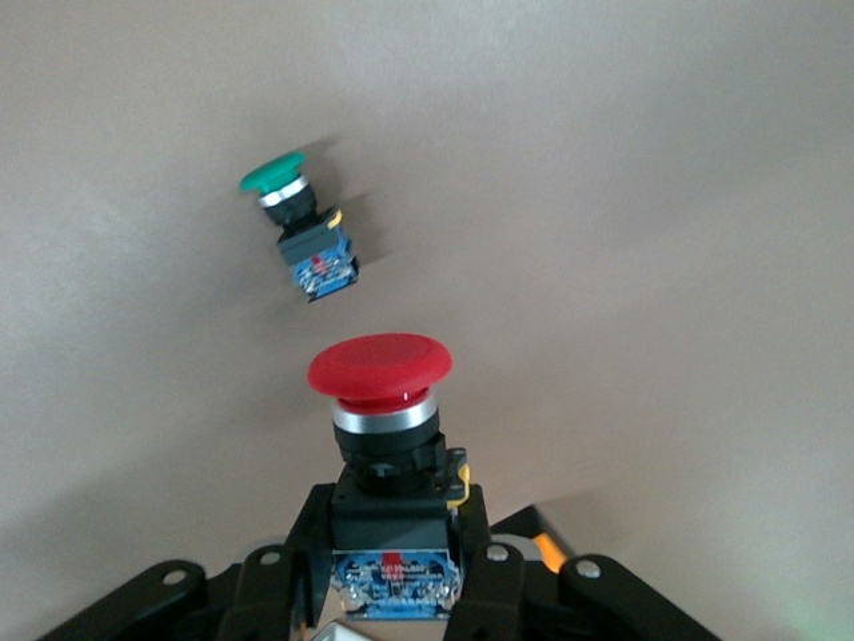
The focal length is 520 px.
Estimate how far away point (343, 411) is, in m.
0.143
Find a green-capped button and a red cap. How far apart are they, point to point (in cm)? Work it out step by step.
Green-capped button: at (280, 172), depth ≈ 27.3 cm
Red cap: at (378, 373), depth ≈ 14.0 cm
Offset across the image ≈ 11.4 cm
Depth offset = 27.3 - 14.0 = 13.3 cm
Total distance = sqrt(offset across the image^2 + depth offset^2) = sqrt(11.4^2 + 13.3^2) = 17.5 cm
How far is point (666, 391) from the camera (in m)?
0.378
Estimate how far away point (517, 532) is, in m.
0.413
